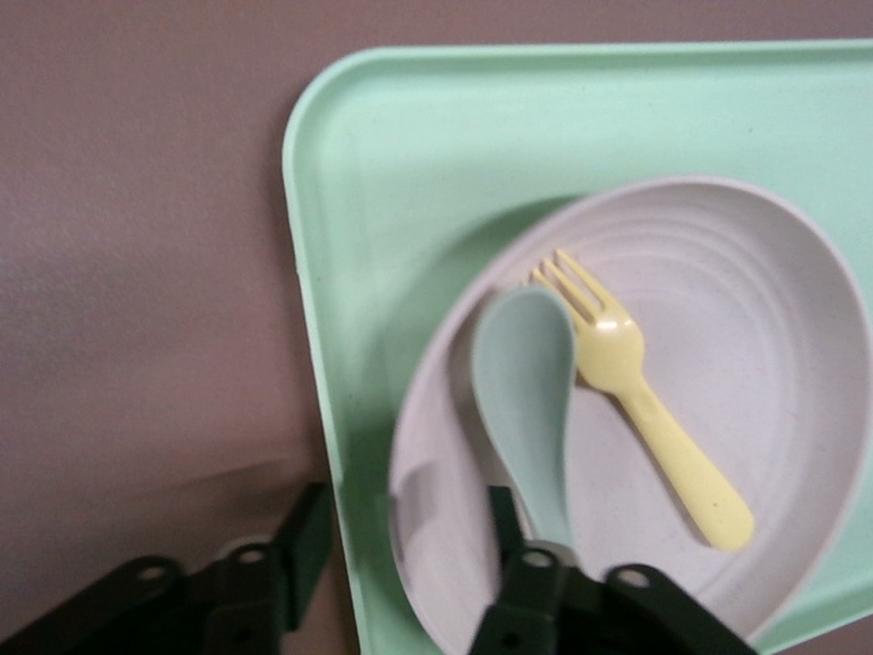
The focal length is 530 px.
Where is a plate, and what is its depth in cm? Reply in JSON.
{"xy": [764, 343], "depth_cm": 21.1}
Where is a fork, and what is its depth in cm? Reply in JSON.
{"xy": [655, 411], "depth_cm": 19.5}
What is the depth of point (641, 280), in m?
0.188
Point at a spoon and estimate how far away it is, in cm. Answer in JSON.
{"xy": [525, 396], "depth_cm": 15.9}
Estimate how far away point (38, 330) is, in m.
0.151
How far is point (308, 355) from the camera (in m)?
0.173
